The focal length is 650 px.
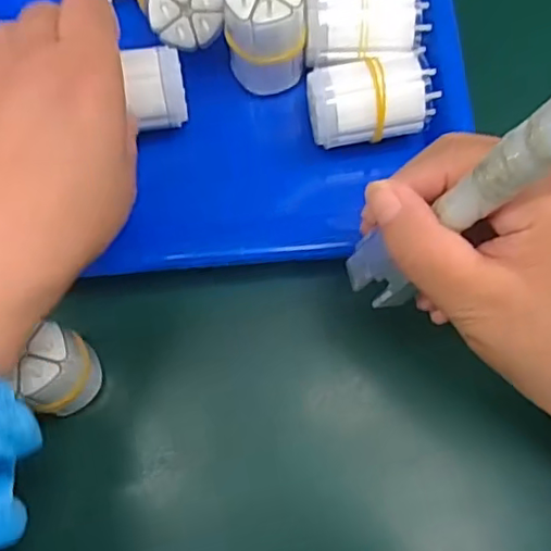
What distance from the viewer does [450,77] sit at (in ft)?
1.17

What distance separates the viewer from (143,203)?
1.178ft

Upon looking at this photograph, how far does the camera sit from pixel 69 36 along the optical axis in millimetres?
273

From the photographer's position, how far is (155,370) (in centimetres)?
38.5

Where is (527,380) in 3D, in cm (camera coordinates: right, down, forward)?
(9.9, 4.2, 24.5)

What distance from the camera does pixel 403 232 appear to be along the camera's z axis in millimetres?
234

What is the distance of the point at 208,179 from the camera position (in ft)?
1.21

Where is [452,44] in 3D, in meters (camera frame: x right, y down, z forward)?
(0.095, -0.119, 0.363)

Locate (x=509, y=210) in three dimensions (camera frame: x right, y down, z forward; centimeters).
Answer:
(8.3, -2.1, 23.2)

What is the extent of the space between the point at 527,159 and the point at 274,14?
171 mm

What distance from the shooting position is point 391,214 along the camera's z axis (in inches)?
9.39

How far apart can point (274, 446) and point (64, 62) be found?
303 mm

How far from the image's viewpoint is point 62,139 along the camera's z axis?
9.72 inches

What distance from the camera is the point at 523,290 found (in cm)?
22.4
